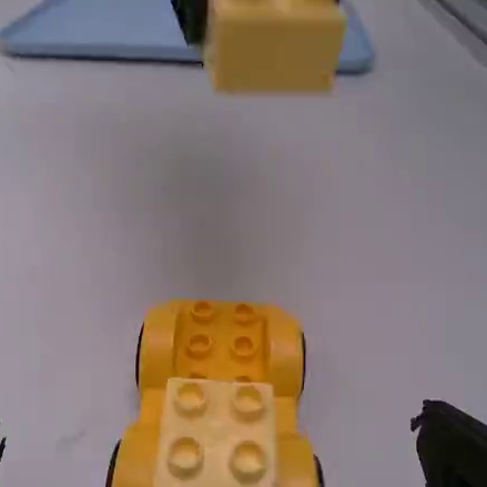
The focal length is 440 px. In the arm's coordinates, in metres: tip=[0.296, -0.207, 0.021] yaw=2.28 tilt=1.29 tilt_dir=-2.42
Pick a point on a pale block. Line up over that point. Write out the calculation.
Pale block: pixel (216, 464)
Going straight down, the gripper lands at: (212, 469)
Offset right in the picture ≈ 0.001 m
Offset up in the picture ≈ 0.001 m
Picture right, in the arm's axes = (cos(yaw), sin(yaw)) = (cos(2.28), sin(2.28)) = (-0.651, 0.759)
Picture up, in the arm's axes = (-sin(yaw), cos(yaw)) = (-0.759, -0.651)
Move = offset right * picture right + offset up * picture up = 0.001 * (-0.651, 0.759) + 0.001 * (-0.759, -0.651) = (-0.001, 0.000) m
New position = tip + move = (0.296, -0.207) + (-0.001, 0.000) = (0.295, -0.207) m
Distance to move = sqrt((-0.001)^2 + 0.000^2) = 0.001 m
Lined up before the move (within 0.02 m)? 0.001 < 0.02, so yes
